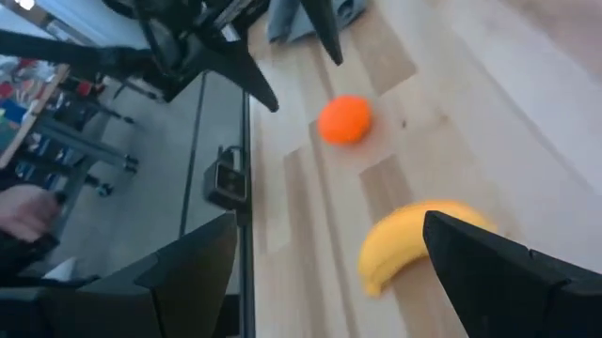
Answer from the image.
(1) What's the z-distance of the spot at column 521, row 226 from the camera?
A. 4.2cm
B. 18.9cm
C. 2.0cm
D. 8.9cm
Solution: B
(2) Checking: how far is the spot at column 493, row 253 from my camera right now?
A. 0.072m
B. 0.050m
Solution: A
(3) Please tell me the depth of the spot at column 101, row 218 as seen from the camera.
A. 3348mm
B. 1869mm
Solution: A
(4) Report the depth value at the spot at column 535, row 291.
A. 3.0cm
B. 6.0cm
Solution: B
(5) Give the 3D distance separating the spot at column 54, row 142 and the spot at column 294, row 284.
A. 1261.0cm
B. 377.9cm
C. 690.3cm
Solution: B
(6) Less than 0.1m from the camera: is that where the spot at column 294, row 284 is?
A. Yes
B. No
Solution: B
